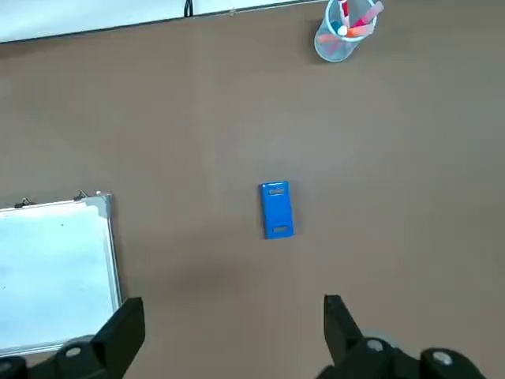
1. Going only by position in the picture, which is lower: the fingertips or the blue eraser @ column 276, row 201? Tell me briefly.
The fingertips are lower in the picture.
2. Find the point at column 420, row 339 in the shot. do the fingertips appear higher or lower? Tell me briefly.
In the shot, the fingertips appear higher than the point at column 420, row 339.
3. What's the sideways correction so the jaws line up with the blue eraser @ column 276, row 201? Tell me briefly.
0.051 meters to the right to line up with the blue eraser @ column 276, row 201.
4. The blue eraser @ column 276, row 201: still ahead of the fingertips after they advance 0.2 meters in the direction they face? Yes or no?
yes
